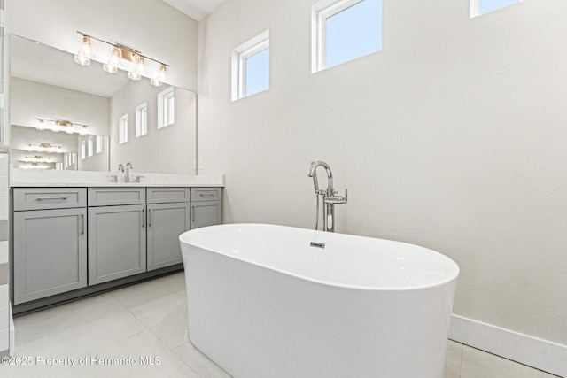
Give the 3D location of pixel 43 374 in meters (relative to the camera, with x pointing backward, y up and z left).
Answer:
(-1.20, -0.86, 1.11)

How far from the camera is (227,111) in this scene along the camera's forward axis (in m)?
2.87

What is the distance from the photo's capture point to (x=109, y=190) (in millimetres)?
2066

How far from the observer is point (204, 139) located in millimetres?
3145

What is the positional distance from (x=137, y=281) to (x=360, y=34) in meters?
2.80

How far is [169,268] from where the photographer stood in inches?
101

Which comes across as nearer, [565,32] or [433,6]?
[565,32]

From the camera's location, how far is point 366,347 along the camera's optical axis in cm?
82

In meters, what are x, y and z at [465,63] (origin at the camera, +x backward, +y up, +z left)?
(-1.45, 0.70, -1.02)

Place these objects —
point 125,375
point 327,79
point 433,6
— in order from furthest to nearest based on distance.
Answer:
point 327,79 > point 433,6 > point 125,375

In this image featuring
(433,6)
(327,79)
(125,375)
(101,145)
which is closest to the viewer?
(125,375)

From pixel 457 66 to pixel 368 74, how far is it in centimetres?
54

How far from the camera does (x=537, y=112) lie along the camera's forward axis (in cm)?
126

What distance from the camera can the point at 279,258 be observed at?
1.86m

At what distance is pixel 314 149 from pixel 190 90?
193 centimetres

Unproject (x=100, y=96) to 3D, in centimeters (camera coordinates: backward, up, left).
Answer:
(-246, 88, 173)

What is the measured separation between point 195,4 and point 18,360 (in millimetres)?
3407

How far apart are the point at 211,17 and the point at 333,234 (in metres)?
2.95

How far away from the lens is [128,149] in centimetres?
258

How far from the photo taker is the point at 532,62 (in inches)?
50.1

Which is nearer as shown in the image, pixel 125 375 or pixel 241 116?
pixel 125 375

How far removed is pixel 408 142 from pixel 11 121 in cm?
289

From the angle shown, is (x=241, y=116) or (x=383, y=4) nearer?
(x=383, y=4)
